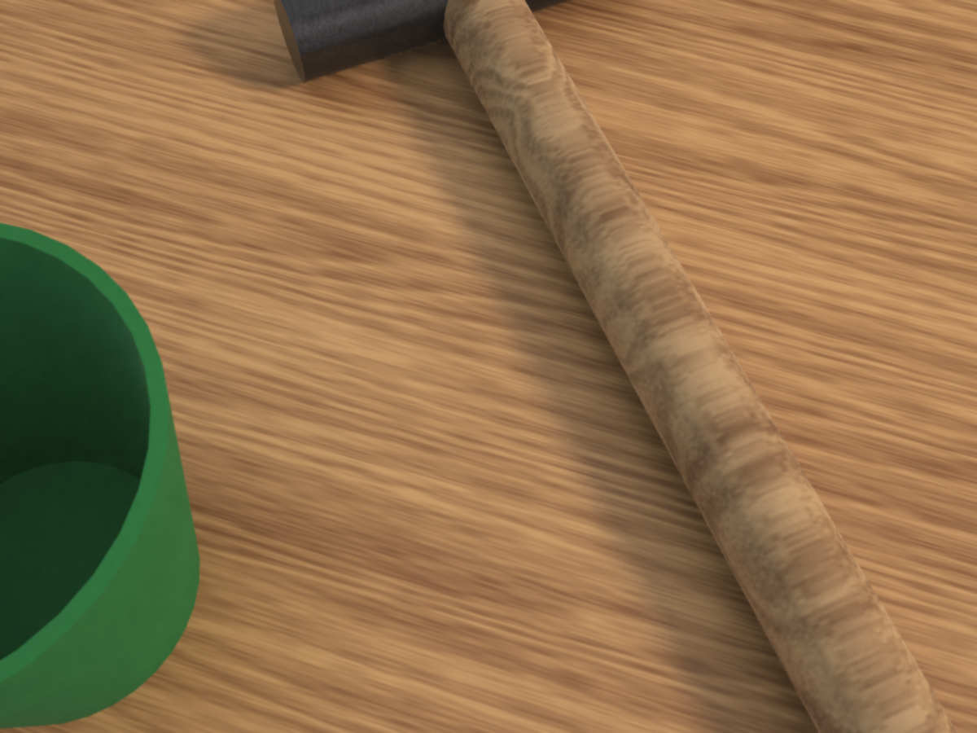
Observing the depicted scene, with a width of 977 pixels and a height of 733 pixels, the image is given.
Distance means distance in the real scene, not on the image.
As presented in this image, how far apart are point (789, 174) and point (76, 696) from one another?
0.23m

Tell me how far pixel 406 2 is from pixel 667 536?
0.539 feet

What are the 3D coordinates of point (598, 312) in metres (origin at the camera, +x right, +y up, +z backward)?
(0.028, 0.014, -0.264)

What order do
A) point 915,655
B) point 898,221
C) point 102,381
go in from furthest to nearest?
point 898,221 > point 915,655 > point 102,381

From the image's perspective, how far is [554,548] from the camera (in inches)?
9.88

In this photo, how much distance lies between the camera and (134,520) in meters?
0.17

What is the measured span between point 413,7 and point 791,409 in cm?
15.3

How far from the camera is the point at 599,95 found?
0.31 m

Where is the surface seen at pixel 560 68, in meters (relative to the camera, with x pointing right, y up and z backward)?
(0.020, 0.082, -0.289)

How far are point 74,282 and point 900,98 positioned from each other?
241mm

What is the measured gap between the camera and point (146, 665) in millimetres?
224

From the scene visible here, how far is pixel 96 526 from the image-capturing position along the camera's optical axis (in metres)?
0.25

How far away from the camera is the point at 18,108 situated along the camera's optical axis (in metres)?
0.31

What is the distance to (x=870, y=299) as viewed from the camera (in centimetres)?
28.3

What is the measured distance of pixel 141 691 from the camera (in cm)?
23.5

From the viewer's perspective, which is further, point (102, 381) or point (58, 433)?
point (58, 433)

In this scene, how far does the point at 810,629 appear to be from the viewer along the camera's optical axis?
22.0 centimetres

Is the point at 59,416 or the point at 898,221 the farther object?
the point at 898,221

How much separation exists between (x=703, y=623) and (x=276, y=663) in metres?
0.10

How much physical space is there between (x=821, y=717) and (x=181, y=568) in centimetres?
13.5

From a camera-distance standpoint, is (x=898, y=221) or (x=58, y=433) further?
(x=898, y=221)

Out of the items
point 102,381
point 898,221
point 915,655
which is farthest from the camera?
point 898,221

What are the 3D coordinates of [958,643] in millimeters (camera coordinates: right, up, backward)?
(108, -63, -242)
